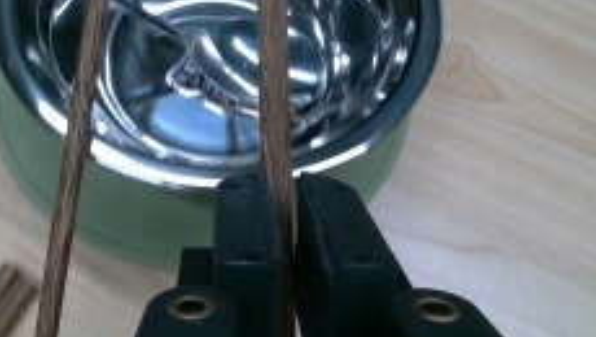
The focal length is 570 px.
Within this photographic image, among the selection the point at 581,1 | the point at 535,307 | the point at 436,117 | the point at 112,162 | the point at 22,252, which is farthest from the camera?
the point at 581,1

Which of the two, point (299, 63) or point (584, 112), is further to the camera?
point (584, 112)

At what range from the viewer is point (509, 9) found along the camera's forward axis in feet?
0.850

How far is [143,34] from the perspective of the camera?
0.208m

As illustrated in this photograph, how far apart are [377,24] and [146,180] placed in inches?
3.84

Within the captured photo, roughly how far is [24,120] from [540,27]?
215 mm

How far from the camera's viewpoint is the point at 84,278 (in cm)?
18.0

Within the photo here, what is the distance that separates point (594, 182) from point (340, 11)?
0.116 meters

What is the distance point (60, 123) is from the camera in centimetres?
14.6

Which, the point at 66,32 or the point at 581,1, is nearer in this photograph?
the point at 66,32

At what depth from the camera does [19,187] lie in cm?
19.0

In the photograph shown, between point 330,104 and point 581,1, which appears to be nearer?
point 330,104

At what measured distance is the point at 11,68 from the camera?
15.1cm

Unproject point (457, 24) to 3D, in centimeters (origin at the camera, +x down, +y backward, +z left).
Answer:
(-6.1, -25.1, -6.6)

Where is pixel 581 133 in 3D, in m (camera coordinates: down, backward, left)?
(-0.013, -0.236, -0.110)

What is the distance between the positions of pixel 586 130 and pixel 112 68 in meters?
0.185

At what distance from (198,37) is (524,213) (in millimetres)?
137

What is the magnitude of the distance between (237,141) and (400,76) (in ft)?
0.205

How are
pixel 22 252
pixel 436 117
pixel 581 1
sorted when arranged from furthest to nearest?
pixel 581 1, pixel 436 117, pixel 22 252

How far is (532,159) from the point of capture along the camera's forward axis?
227 millimetres

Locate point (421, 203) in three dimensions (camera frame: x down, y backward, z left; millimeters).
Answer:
(13, -211, -44)

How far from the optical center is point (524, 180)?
0.222 meters

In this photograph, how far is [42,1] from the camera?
0.173 m
